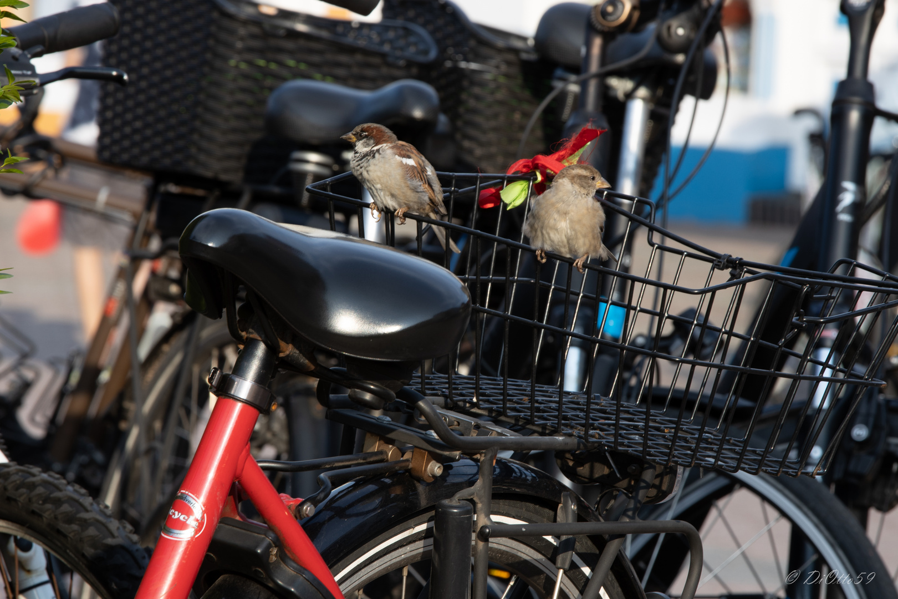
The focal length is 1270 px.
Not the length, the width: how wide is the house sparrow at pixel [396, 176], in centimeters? about 7.2 centimeters
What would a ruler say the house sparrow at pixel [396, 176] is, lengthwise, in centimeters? about 16.6 centimeters
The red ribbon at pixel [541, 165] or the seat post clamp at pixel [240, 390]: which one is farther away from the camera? the red ribbon
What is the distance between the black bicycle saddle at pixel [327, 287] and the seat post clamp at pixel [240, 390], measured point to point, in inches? about 4.4 inches
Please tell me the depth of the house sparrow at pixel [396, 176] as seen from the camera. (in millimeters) about 1285 millimeters
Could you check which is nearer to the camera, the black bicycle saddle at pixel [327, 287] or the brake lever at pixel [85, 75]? the black bicycle saddle
